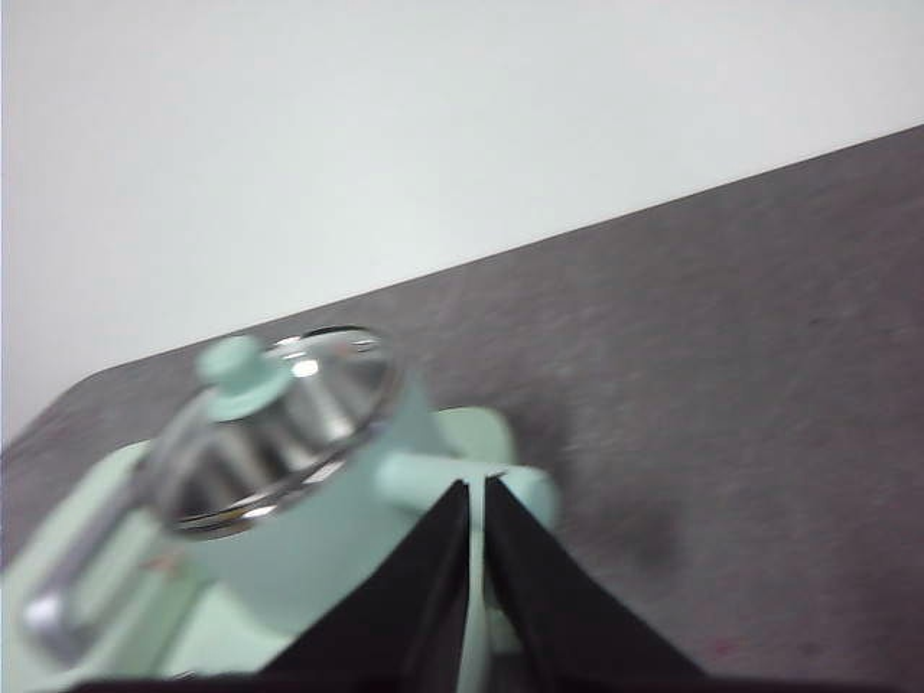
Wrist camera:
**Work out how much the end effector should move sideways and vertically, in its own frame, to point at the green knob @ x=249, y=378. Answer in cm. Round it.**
Shift 11 cm left and 6 cm down.

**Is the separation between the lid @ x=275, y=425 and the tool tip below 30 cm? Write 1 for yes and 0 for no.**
1

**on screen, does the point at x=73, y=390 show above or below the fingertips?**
The point at x=73, y=390 appears above the fingertips in the photo.

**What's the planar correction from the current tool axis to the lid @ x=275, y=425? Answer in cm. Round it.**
The gripper should go 10 cm left and 9 cm down.

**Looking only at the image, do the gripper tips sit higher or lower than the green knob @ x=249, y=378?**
The gripper tips are lower in the image.

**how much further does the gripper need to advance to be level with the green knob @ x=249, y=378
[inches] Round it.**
The green knob @ x=249, y=378: 8 in.

